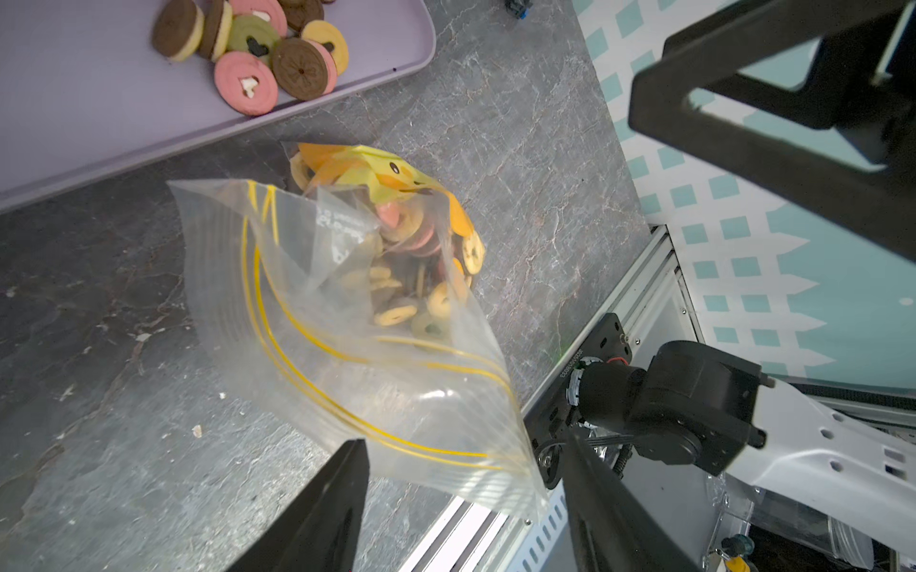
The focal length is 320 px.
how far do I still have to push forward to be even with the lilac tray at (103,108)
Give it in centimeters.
11.8cm
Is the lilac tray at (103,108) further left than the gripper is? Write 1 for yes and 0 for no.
1
